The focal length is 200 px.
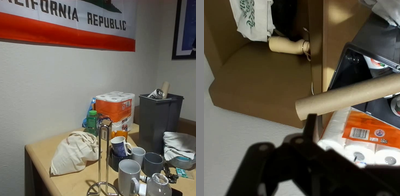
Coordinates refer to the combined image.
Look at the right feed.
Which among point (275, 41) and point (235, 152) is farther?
point (275, 41)

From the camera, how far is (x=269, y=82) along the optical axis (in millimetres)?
1127

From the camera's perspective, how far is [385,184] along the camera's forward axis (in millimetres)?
70

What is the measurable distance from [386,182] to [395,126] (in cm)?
41.5

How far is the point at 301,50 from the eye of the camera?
1185 mm

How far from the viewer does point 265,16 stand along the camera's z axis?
1132 mm

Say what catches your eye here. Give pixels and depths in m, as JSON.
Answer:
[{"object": "paper-roll pack", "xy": [372, 133], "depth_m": 0.662}]

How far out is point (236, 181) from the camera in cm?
9.0

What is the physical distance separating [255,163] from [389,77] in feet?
1.215

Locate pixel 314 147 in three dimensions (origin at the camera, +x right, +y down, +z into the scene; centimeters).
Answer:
(0.7, 2.7, 11.0)

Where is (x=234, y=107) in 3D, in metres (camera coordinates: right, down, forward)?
(-0.359, 0.053, 1.159)

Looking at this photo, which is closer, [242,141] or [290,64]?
[242,141]

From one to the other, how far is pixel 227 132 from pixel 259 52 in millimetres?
494

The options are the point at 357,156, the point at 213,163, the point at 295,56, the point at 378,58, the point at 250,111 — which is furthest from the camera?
the point at 295,56

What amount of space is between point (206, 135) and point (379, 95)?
100.9 centimetres

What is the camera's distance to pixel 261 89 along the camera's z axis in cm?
110.4

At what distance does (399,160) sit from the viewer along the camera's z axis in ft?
1.992

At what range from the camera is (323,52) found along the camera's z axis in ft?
2.741
